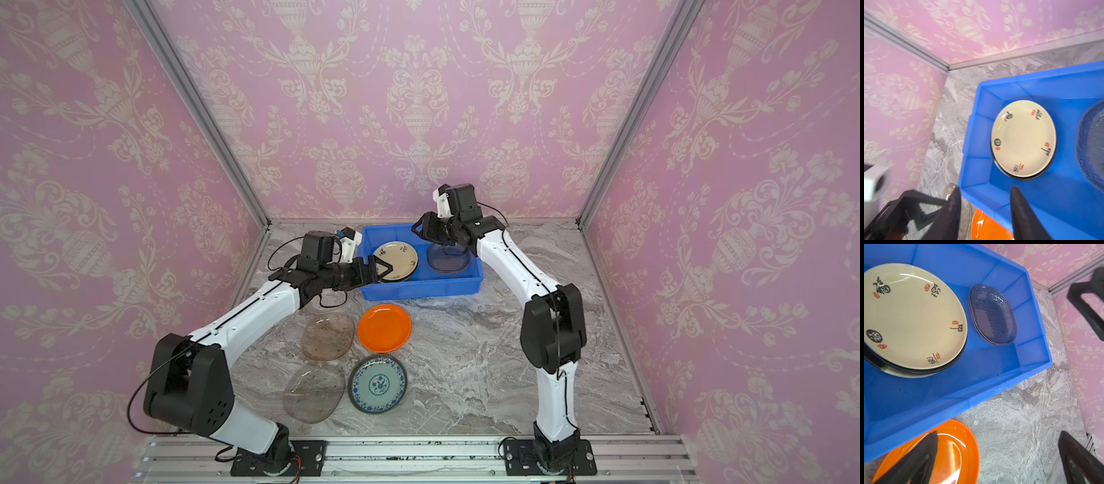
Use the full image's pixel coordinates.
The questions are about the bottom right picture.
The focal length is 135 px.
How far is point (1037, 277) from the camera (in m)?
0.61
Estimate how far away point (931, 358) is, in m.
0.21
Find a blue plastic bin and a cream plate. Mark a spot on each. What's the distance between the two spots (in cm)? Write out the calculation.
Blue plastic bin: pixel (924, 402), depth: about 21.7 cm
Cream plate: pixel (907, 316), depth: about 20.5 cm
Offset in the image plane: about 12.6 cm
Depth offset = 21.7 - 20.5 = 1.2 cm
Total distance = sqrt(offset in the image plane^2 + depth offset^2) = sqrt(12.6^2 + 1.2^2) = 12.7 cm
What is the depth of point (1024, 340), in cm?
37.3
